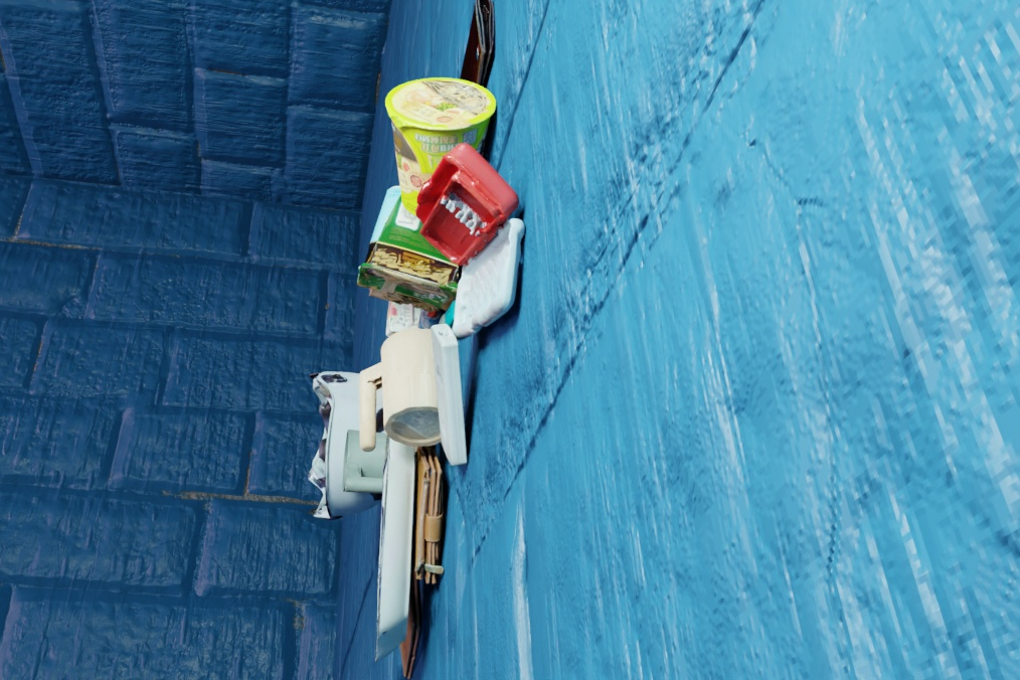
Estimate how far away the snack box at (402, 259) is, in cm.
108.6
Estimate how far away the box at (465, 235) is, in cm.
83.3
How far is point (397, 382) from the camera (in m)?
0.977
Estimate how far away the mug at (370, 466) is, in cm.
123.5
